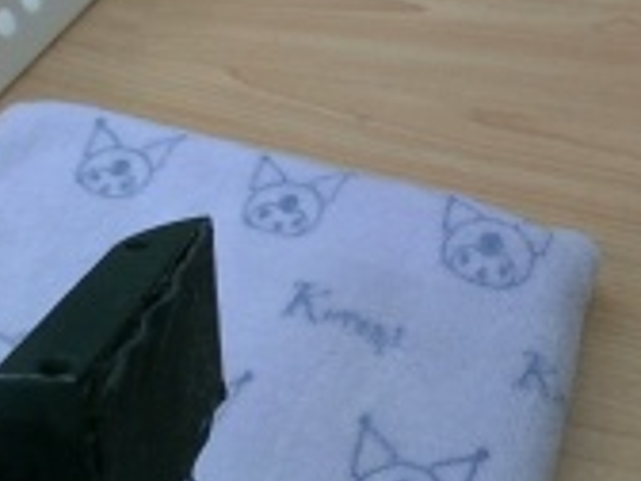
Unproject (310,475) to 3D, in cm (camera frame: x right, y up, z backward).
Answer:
(-0.1, -4.6, -16.6)

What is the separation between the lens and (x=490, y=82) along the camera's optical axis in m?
0.273

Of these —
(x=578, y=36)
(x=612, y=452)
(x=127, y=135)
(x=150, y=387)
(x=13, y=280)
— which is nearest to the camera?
(x=150, y=387)

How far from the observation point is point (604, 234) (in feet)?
0.728

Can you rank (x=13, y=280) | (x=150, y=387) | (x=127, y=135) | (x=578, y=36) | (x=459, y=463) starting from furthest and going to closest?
(x=578, y=36) > (x=127, y=135) > (x=13, y=280) > (x=459, y=463) > (x=150, y=387)

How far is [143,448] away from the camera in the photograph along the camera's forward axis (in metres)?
0.077

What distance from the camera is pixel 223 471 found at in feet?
0.550

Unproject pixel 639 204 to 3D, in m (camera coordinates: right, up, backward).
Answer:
(0.091, 0.010, -0.227)

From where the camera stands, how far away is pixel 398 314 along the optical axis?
7.23 inches

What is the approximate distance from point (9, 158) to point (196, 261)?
0.521 feet

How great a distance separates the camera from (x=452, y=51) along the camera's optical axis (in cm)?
28.6

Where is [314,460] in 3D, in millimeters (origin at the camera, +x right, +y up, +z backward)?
(-1, -44, -168)

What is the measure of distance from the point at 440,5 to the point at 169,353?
0.820ft

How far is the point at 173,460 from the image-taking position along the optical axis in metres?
0.085

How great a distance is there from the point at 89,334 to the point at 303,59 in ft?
0.773

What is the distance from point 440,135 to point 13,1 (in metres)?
0.159

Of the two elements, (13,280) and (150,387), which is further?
(13,280)

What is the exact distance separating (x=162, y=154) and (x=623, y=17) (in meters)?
0.169

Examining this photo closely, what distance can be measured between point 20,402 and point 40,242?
0.158 m

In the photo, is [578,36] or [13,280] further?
[578,36]

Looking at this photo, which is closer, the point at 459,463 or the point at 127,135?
the point at 459,463

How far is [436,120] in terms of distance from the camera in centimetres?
26.5

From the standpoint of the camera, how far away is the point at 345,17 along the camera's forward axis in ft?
1.018
